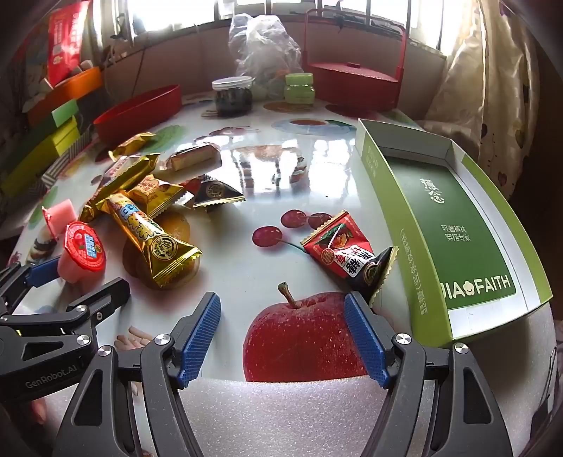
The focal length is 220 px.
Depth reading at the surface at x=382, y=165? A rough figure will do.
~160 mm
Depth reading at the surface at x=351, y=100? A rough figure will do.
~347 mm
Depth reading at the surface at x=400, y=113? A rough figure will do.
~373 mm
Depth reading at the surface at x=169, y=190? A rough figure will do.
~166 mm
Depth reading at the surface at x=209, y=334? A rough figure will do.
~98 mm
